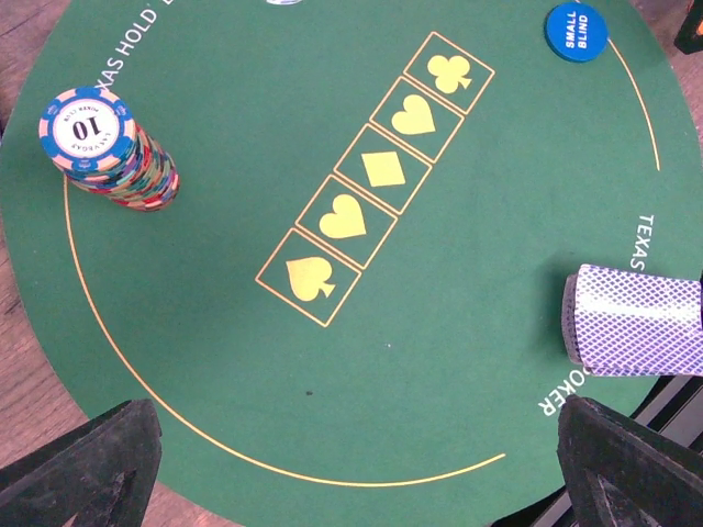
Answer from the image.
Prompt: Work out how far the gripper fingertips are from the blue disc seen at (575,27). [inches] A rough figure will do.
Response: 14 in

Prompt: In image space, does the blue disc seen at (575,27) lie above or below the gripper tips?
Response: above

